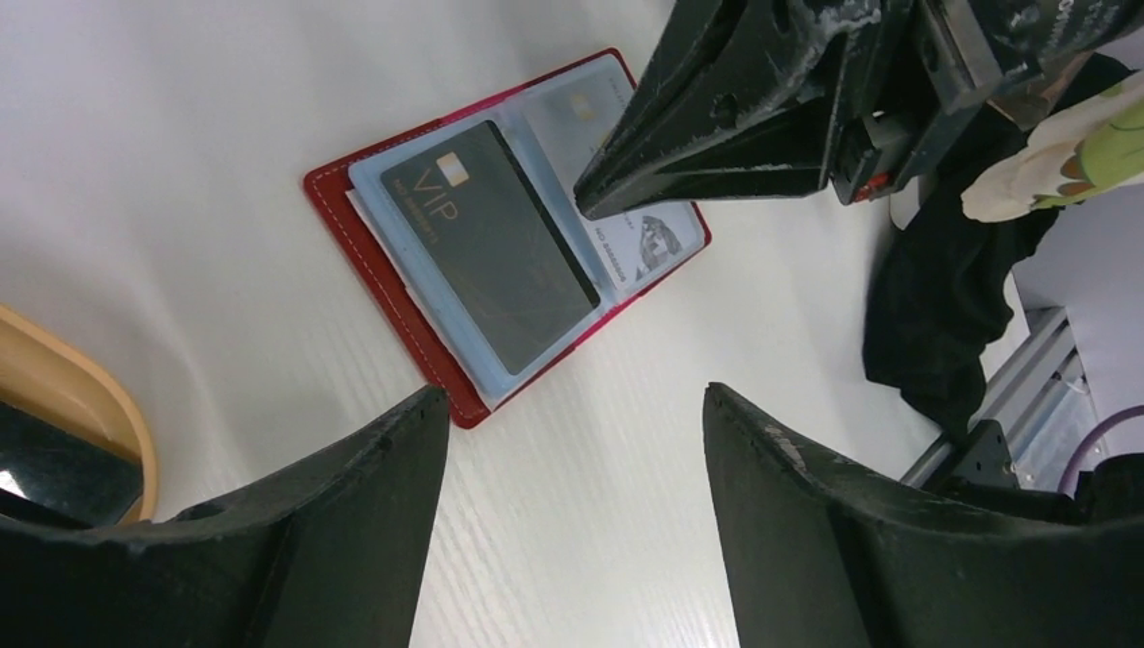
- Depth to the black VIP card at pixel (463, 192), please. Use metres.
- Its depth is about 0.217 m.
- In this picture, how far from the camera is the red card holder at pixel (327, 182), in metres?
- 0.198 m, roughly.
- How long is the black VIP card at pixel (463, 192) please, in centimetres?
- Probably 8.6 cm.
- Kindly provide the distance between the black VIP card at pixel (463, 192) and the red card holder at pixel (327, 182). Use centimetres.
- It's about 4.7 cm.
